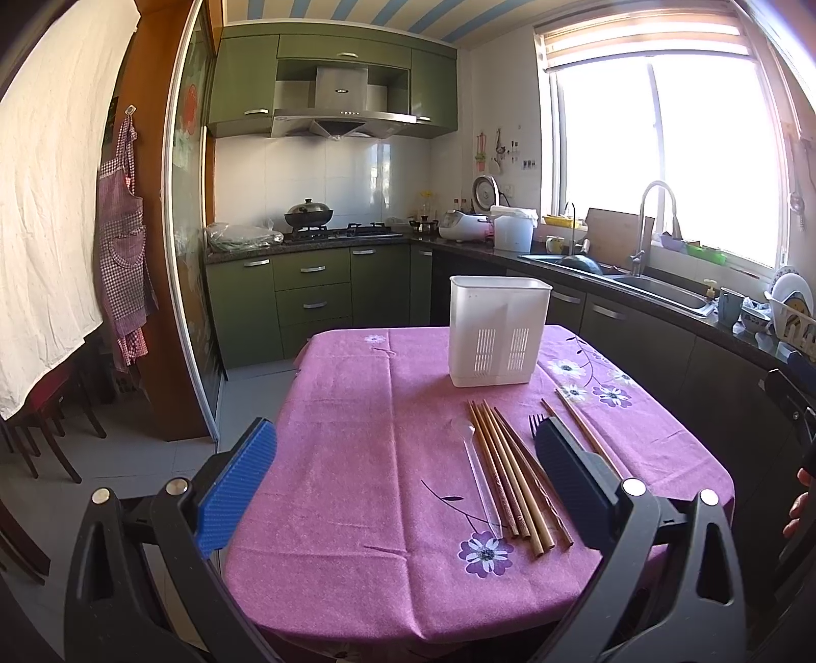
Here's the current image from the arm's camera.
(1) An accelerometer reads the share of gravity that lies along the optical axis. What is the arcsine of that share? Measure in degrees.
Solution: 22 deg.
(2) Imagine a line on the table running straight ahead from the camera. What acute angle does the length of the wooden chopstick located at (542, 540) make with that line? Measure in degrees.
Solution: 4 deg.
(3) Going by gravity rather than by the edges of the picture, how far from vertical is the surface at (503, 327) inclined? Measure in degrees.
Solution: 2 deg.
